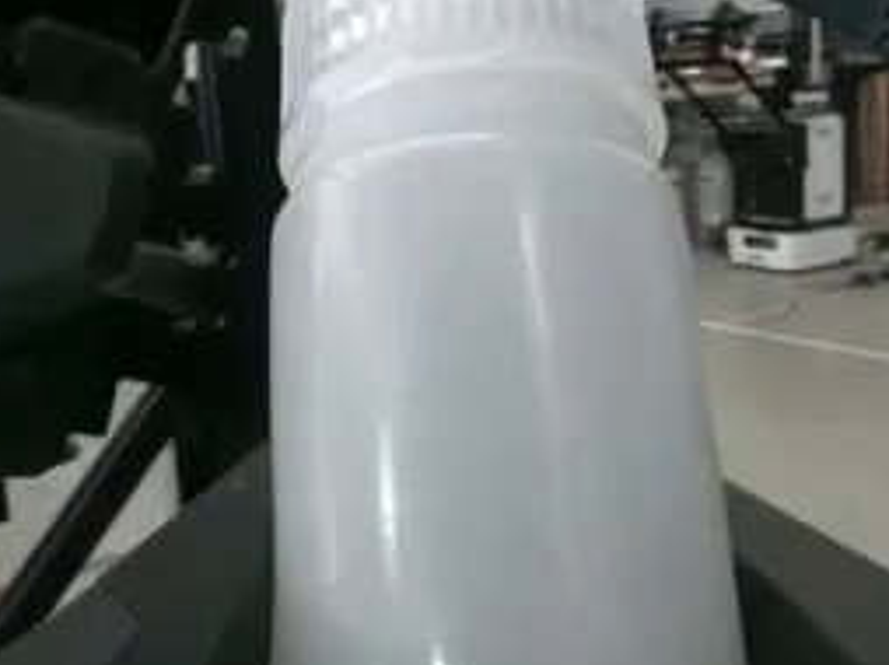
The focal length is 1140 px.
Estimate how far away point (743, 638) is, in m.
0.078
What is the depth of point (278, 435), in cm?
8.7
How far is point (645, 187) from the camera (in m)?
0.087
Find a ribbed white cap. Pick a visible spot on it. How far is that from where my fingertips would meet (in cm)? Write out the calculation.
Where the fingertips would meet: pixel (479, 492), depth ≈ 11.0 cm
Ribbed white cap: pixel (467, 5), depth ≈ 8.9 cm
Forward = object depth - fingertip depth = 8.9 - 11.0 = -2.1 cm
Right of the fingertips ≈ -0.3 cm
Down from the fingertips ≈ -4.2 cm
Total distance = √(forward² + right² + down²) = √((-2.1)² + (-0.3)² + (-4.2)²) = 4.7 cm
